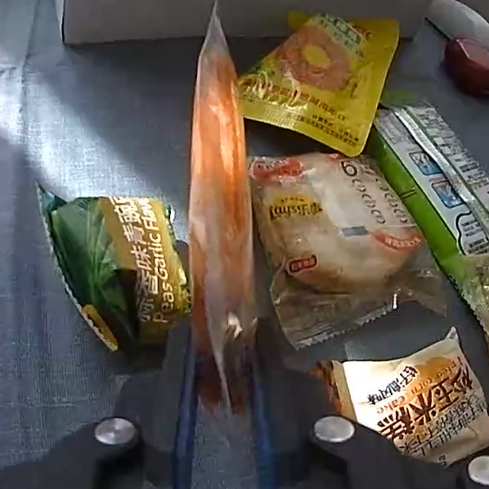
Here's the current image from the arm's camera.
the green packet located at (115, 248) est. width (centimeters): 4.1
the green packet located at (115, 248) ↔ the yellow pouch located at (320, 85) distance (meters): 0.152
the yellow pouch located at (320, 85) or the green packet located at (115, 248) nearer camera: green packet
